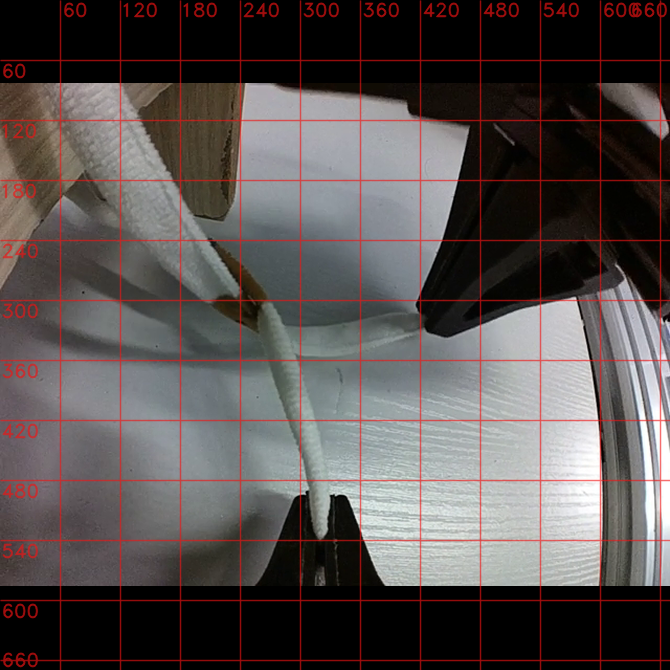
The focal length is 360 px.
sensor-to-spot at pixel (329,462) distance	12 cm
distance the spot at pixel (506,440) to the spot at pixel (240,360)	12 cm
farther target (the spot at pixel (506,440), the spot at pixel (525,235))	the spot at pixel (506,440)
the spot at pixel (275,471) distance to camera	11 cm
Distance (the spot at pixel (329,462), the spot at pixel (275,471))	2 cm
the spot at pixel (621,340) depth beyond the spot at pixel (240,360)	5 cm
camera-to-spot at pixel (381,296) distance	16 cm
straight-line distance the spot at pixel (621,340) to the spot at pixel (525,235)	17 cm
